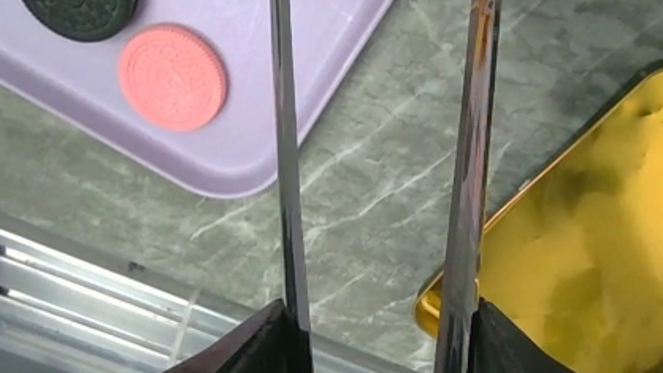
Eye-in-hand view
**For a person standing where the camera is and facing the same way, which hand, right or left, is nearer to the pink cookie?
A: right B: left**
B

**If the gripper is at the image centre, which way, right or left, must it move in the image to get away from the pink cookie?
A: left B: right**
B

